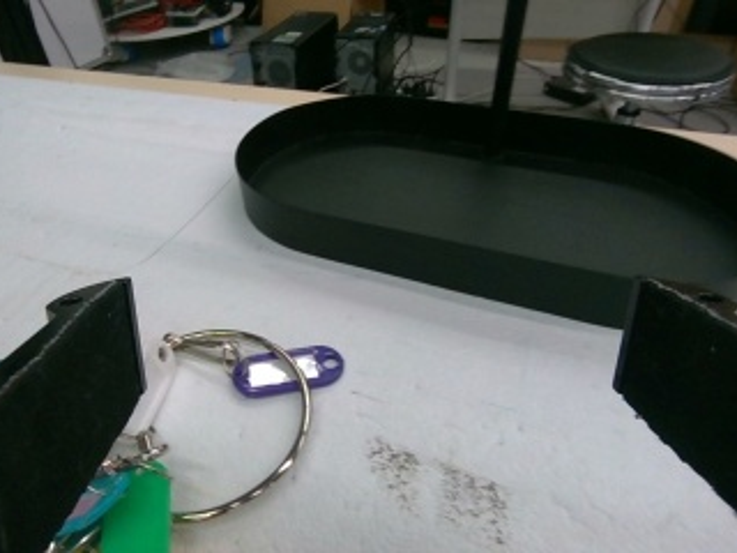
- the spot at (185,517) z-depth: 16.4cm
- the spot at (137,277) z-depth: 26.2cm
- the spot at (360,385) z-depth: 21.2cm
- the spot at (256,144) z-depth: 33.6cm
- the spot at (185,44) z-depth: 271.0cm
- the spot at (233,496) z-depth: 17.4cm
